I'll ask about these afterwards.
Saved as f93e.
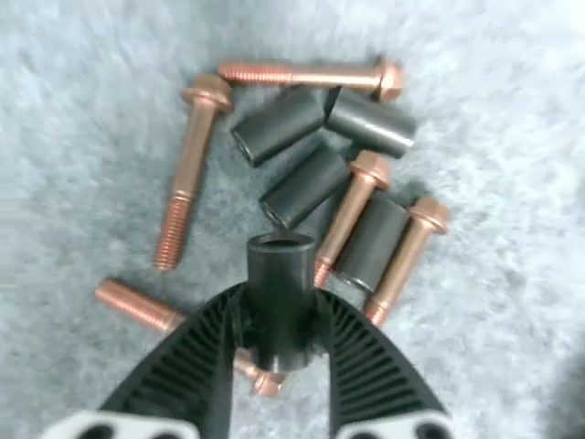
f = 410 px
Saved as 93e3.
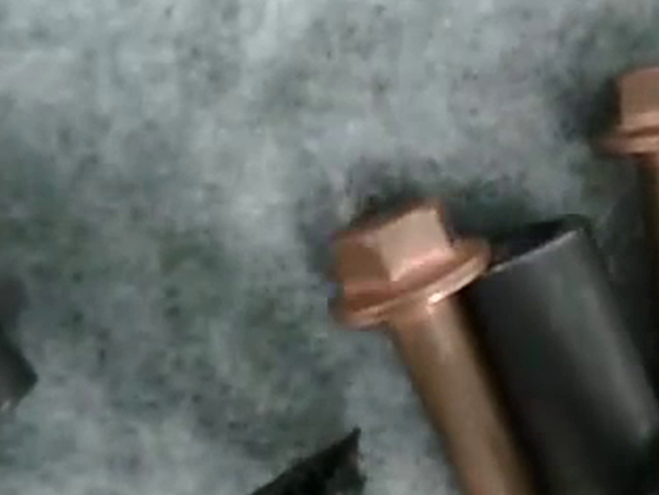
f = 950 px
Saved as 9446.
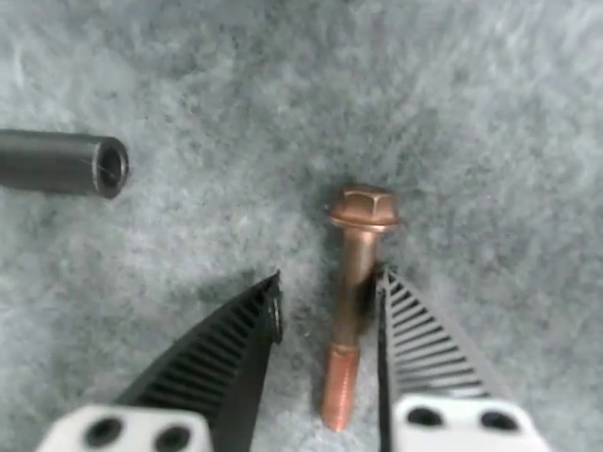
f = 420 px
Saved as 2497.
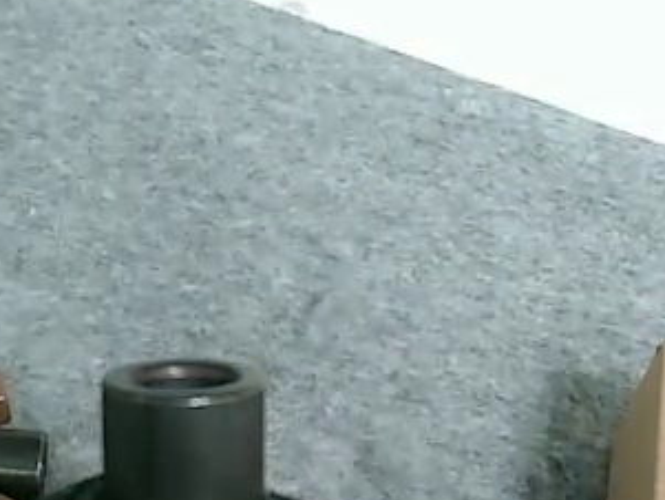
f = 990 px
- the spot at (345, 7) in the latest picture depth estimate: 46.0 centimeters
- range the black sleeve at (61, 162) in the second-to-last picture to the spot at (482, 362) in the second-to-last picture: 12.0 centimeters
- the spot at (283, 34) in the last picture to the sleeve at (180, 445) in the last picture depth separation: 34.0 centimeters
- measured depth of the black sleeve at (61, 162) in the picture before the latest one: 12.1 centimeters
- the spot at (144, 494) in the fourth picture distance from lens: 11.1 centimeters
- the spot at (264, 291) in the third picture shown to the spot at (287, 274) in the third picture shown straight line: 1.1 centimeters
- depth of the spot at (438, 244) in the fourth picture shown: 34.9 centimeters
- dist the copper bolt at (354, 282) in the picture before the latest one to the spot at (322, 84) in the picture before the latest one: 5.6 centimeters
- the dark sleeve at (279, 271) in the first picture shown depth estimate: 11.4 centimeters
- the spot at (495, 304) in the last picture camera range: 32.9 centimeters
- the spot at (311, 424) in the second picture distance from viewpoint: 12.0 centimeters
